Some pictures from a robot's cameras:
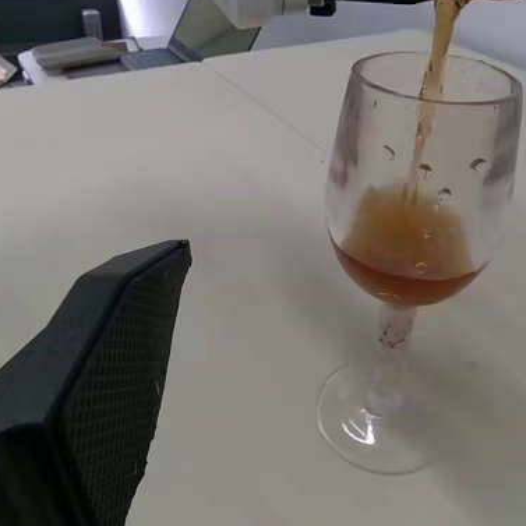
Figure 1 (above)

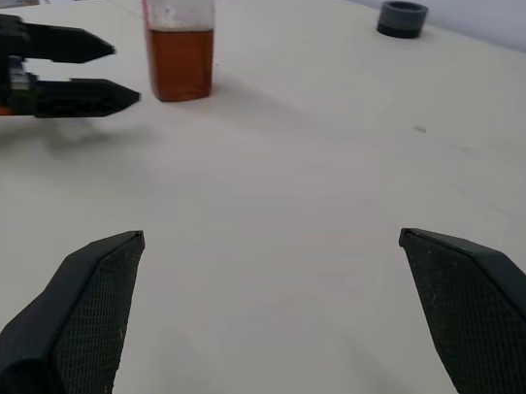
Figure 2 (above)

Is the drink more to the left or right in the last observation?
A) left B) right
A
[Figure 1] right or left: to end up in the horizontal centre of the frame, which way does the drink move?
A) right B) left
B
